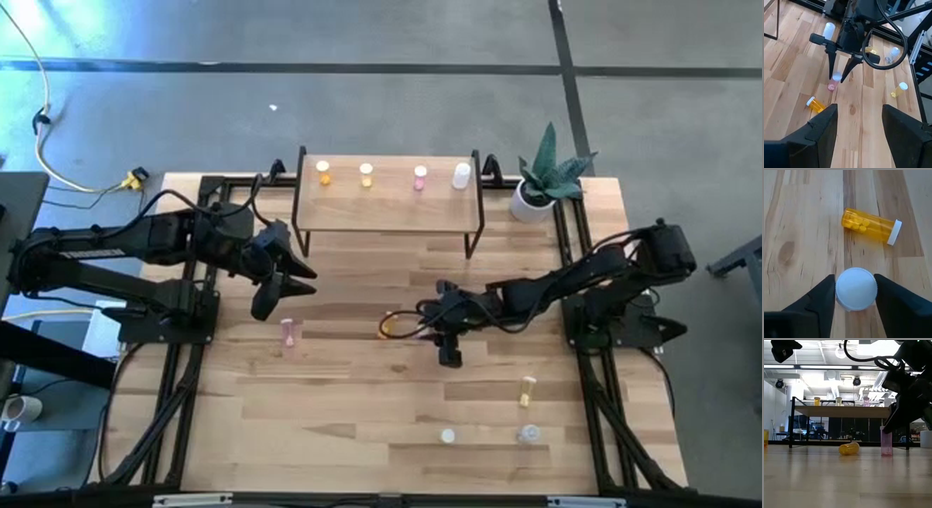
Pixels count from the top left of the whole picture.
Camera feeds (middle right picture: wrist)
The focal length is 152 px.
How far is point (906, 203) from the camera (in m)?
0.196
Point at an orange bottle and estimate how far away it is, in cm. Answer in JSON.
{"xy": [870, 225], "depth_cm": 16.7}
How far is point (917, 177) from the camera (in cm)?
21.3
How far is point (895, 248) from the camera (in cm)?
17.0
